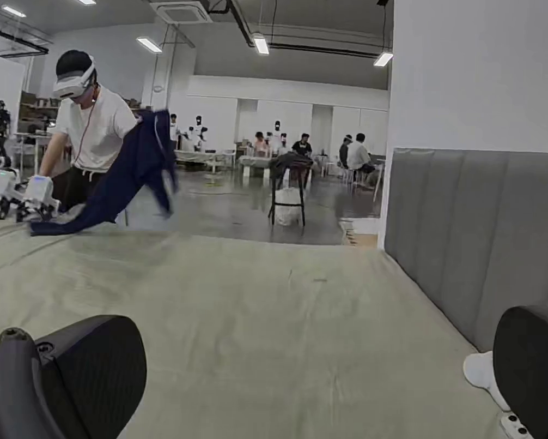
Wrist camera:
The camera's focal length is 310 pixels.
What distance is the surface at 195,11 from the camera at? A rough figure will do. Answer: About 16 ft
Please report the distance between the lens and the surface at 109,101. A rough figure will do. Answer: About 5 ft
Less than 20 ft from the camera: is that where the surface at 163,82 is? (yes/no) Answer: No
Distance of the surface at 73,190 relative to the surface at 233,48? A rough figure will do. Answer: About 27 ft
